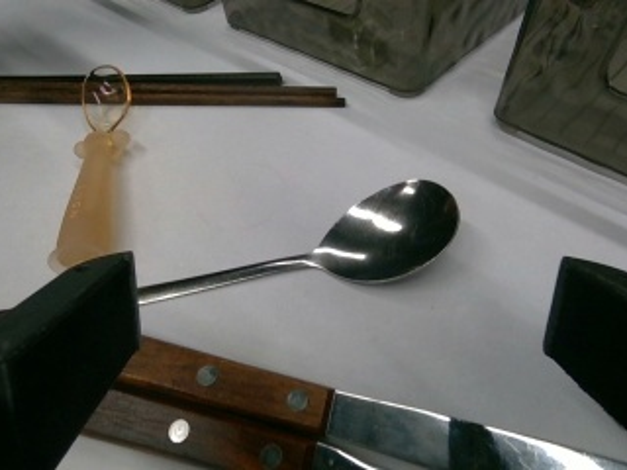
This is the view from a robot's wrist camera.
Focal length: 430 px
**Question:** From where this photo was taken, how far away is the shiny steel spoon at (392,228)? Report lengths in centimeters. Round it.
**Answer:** 14

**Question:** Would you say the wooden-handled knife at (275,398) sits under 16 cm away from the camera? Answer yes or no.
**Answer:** Yes

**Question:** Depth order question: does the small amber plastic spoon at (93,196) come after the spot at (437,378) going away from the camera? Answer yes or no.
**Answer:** Yes

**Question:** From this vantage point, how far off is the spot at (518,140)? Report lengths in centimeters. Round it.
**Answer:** 19

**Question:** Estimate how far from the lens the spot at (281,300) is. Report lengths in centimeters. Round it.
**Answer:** 15

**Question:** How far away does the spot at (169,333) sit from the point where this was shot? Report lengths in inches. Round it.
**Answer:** 6

